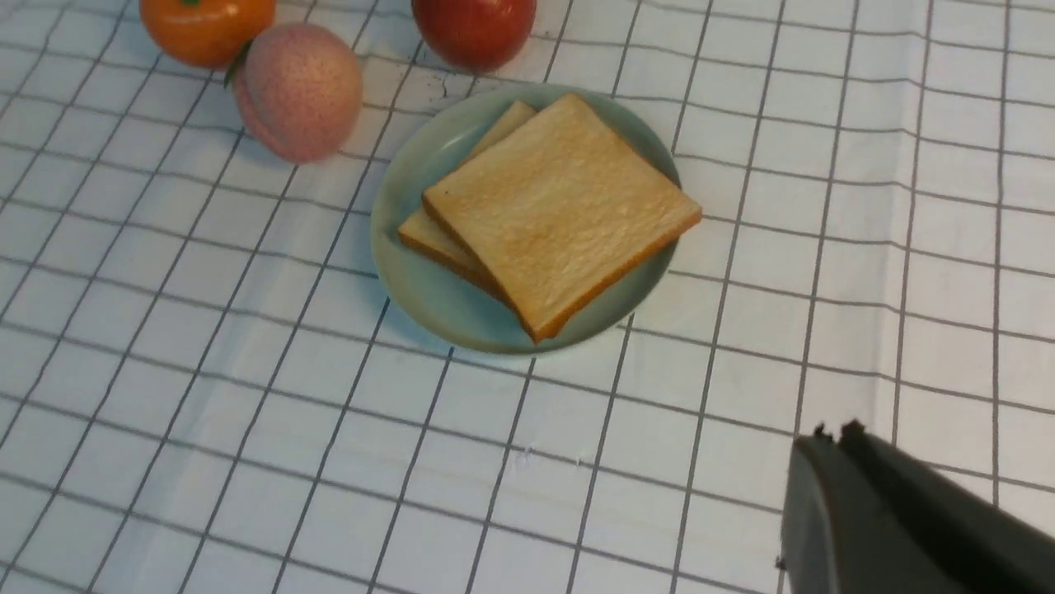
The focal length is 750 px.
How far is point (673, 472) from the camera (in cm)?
38.2
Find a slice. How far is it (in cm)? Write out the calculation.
Location: (558, 207)
Edges: (483, 268), (632, 150)
Size in the image = √((632 − 483)² + (268 − 150)²) = 190 px
Actual size ≈ 11.1 cm
Depth = focal length × actual size / size in the image = 750 × 11.1 / 190 = 43.8 cm
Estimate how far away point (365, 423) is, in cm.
41.2
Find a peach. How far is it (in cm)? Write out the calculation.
Location: (298, 77)
Edges: (267, 146), (333, 33)
Size in the image = √((333 − 267)² + (146 − 33)²) = 131 px
Actual size ≈ 7.9 cm
Depth = focal length × actual size / size in the image = 750 × 7.9 / 131 = 45.2 cm
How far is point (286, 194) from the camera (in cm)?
48.5
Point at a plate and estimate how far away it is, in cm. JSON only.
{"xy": [445, 304], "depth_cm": 43.5}
